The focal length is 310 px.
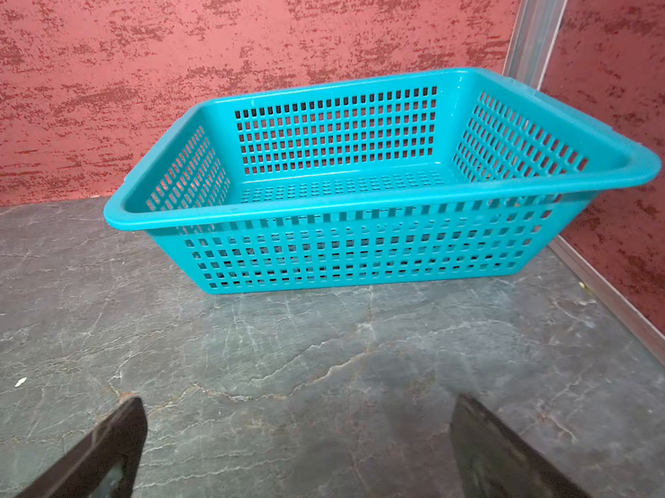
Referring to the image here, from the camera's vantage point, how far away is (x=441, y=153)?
419mm

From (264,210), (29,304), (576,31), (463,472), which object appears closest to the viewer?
(463,472)

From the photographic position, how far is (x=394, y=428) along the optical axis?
0.645 feet

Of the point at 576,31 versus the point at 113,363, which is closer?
the point at 113,363

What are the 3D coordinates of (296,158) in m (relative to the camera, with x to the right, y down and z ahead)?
(-0.051, -0.114, 0.410)

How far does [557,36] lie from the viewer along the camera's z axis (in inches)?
14.86

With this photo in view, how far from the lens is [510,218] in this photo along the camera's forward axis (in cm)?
22.6

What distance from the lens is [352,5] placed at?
1.169ft

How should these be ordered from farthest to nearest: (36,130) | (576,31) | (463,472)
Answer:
(36,130), (576,31), (463,472)

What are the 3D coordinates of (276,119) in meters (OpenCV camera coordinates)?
(-0.073, -0.154, 0.386)

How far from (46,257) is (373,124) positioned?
42.5 cm

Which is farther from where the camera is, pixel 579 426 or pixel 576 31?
pixel 576 31

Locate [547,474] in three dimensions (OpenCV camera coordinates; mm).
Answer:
(44, 44, 73)

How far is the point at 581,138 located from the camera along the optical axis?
0.243 m

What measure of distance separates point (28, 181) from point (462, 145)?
2.087ft

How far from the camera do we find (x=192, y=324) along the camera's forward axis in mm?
253

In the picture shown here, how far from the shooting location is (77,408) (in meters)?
0.202

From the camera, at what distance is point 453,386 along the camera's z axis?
0.216 m

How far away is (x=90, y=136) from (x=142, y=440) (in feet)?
1.551

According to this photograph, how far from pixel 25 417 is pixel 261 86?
386 millimetres

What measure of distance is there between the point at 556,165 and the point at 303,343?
0.774ft

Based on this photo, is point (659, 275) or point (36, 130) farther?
point (36, 130)

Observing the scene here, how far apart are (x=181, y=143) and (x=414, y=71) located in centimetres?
30.0
